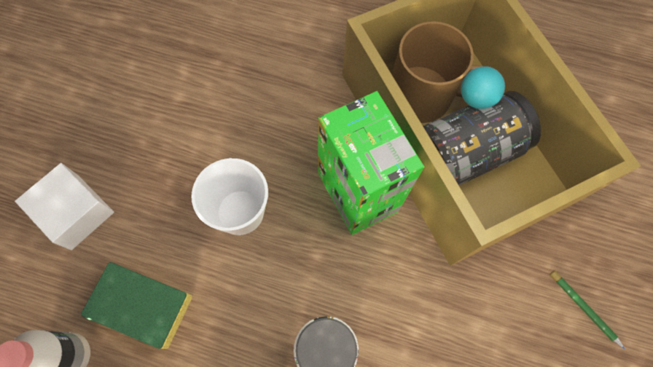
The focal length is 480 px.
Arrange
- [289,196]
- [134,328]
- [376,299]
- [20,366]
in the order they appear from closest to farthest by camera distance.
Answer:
[20,366] → [134,328] → [376,299] → [289,196]

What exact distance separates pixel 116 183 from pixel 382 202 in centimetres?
34.9

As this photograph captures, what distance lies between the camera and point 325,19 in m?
0.707

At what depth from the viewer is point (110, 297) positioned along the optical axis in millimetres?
539

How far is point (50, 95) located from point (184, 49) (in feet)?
0.629

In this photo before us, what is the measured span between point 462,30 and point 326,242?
36.8 cm

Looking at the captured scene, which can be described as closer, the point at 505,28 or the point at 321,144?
the point at 321,144

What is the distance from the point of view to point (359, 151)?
46.2 cm

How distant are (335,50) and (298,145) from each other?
0.158 meters

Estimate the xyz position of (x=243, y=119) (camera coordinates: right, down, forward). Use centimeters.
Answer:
(-11.4, -8.7, 65.0)

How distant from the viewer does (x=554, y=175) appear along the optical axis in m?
0.627

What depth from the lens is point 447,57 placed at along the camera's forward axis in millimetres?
632

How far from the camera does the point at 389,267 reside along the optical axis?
586 mm

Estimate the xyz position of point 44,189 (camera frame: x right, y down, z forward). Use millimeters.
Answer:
(-333, 7, 563)

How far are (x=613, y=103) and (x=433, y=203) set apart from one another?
1.086ft

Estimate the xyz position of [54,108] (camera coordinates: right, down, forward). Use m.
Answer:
(-0.372, -0.103, 0.650)

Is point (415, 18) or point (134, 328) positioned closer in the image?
point (134, 328)

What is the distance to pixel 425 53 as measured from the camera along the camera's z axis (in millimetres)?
643

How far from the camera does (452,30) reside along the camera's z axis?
58.5 centimetres

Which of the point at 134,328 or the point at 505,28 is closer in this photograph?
the point at 134,328

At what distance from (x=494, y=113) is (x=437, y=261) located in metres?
0.190

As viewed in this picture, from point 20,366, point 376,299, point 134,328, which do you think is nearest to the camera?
point 20,366

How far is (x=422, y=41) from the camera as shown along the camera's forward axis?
61.8cm
